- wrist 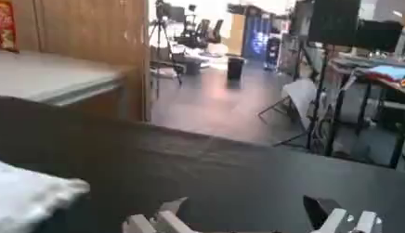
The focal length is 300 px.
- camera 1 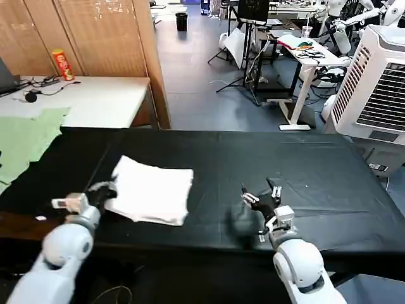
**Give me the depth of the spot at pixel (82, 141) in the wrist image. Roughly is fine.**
~59 cm.

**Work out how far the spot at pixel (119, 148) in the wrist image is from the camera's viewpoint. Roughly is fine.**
~57 cm.

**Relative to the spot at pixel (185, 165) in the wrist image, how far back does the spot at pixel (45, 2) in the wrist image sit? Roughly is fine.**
~99 cm.

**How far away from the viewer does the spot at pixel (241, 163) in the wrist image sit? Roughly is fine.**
~54 cm.

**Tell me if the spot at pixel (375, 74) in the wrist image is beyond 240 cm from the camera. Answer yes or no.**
No.

